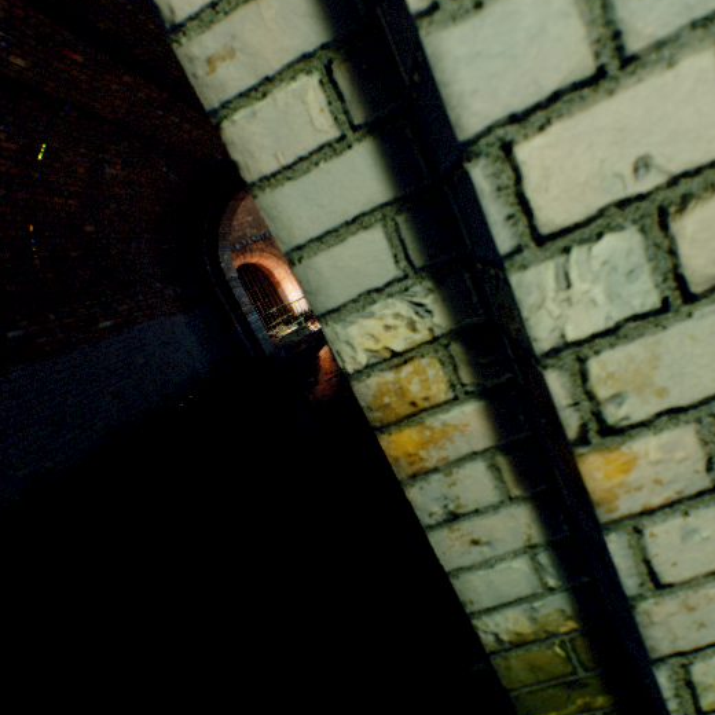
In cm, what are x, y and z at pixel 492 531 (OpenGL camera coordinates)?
(21, -27, -68)

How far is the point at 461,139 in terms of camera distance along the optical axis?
13.5 inches

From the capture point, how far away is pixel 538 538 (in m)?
0.67

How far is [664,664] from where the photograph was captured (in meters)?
0.46

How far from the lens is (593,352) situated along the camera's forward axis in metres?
0.38

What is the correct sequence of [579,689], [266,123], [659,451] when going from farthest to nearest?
[579,689], [266,123], [659,451]

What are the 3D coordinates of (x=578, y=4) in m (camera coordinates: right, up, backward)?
(0.15, 0.24, -0.32)

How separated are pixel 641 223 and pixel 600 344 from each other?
0.10m

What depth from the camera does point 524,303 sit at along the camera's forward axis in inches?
14.6

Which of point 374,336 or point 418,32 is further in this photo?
point 374,336

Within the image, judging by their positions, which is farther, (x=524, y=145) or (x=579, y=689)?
(x=579, y=689)

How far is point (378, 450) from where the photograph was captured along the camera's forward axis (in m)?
3.62

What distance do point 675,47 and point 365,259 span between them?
355mm

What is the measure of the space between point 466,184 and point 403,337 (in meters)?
0.26

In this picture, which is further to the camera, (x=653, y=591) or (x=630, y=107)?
(x=653, y=591)

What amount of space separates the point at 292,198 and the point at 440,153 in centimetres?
21

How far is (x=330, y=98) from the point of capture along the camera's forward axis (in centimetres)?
54

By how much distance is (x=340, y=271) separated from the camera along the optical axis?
59cm

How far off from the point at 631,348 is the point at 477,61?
0.26 m

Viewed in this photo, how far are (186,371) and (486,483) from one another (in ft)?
28.8

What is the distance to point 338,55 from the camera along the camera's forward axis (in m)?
0.53

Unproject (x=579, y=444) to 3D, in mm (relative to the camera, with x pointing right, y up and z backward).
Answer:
(205, -81, -399)

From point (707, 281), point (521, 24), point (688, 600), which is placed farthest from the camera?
point (688, 600)
